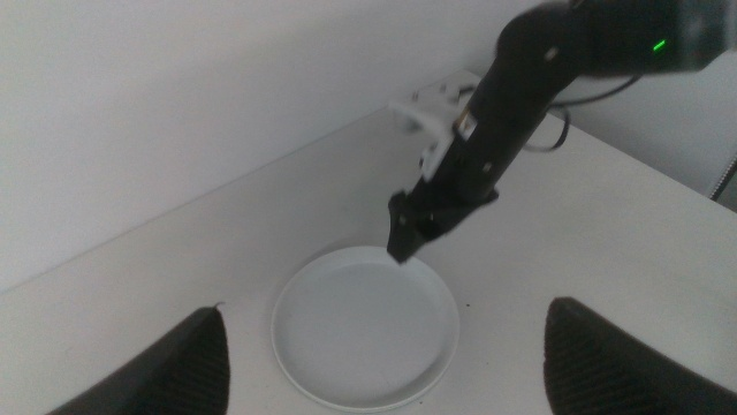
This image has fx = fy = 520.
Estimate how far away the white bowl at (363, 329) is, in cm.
54.6
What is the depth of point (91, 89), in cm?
52.8
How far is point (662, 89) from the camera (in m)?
0.807
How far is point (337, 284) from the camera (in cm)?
58.5
